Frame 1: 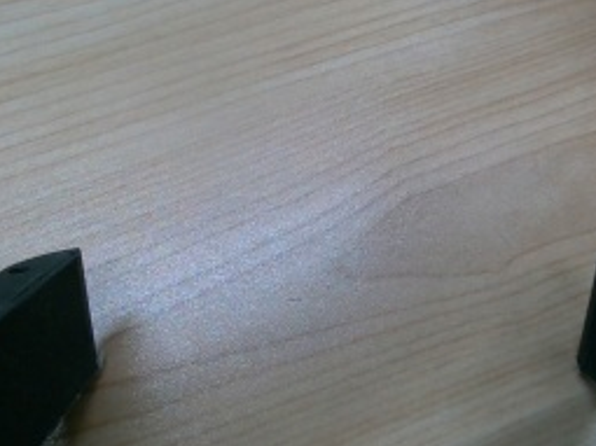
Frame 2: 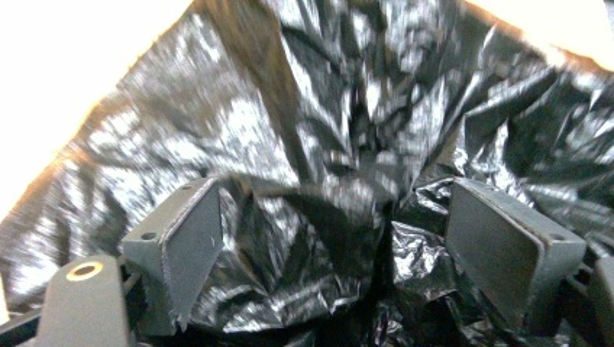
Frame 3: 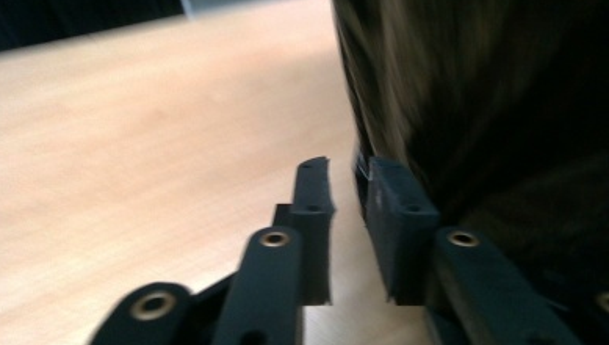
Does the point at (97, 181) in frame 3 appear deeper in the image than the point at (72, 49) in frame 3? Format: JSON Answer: {"estimate": false}
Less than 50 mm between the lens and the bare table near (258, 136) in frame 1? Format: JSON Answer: {"estimate": false}
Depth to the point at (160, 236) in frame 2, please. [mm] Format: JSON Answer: {"estimate_mm": 65}
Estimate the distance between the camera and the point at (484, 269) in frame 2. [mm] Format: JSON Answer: {"estimate_mm": 81}
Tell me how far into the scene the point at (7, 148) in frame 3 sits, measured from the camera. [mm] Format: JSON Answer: {"estimate_mm": 260}
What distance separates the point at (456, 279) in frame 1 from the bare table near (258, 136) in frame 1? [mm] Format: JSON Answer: {"estimate_mm": 56}
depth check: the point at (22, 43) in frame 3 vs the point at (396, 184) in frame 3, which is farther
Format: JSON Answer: {"estimate": "point at (22, 43) in frame 3"}
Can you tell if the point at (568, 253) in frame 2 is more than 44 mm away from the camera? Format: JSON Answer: {"estimate": true}
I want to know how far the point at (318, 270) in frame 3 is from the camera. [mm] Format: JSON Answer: {"estimate_mm": 79}
